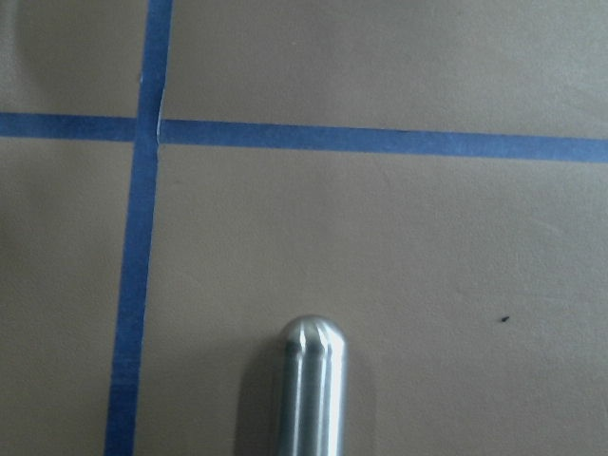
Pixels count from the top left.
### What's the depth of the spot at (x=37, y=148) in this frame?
About 16.6 centimeters.

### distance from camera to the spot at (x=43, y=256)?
About 15.9 centimeters.

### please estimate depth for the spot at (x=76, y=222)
About 16.2 centimeters.

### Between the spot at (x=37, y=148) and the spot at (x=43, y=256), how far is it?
About 4.1 centimeters.

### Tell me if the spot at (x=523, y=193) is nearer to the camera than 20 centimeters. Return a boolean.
True

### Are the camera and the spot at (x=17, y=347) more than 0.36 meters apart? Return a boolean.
False

